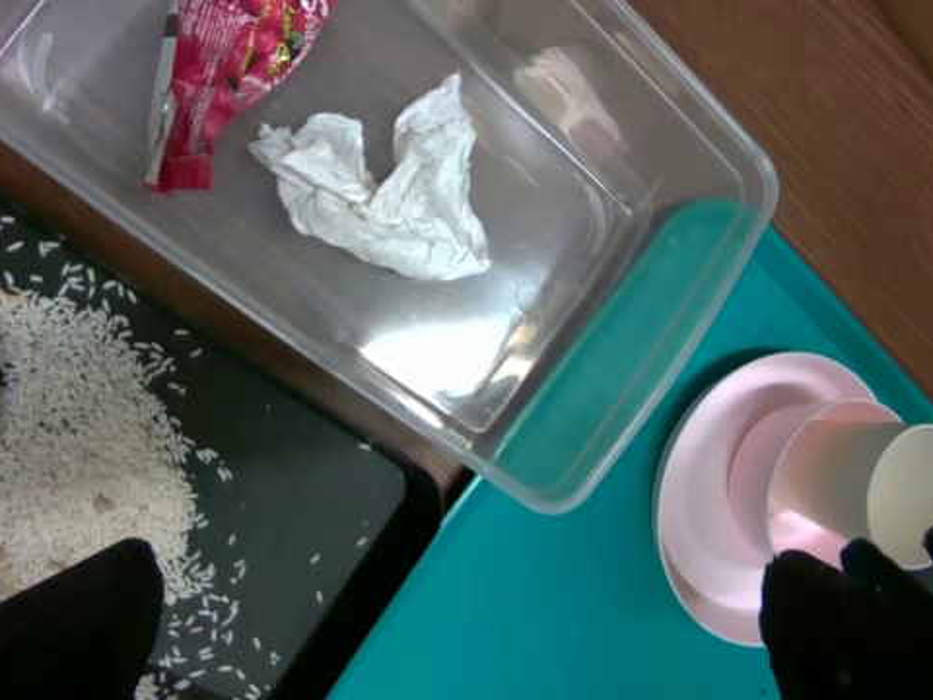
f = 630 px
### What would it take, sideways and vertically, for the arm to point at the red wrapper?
left 10.0 centimeters, then up 7.3 centimeters

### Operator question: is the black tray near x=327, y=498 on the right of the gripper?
no

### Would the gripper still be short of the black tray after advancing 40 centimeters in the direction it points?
no

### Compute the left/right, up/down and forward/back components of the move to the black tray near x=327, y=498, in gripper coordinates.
left 7.2 centimeters, then down 14.2 centimeters, then forward 19.2 centimeters

